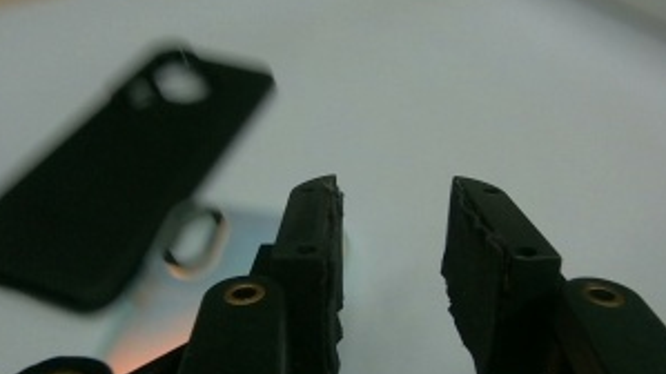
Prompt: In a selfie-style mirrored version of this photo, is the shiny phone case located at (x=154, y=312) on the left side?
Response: no

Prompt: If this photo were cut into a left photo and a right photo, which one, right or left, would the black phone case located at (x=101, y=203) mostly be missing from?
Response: right

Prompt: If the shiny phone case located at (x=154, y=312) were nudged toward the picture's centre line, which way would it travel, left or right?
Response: right

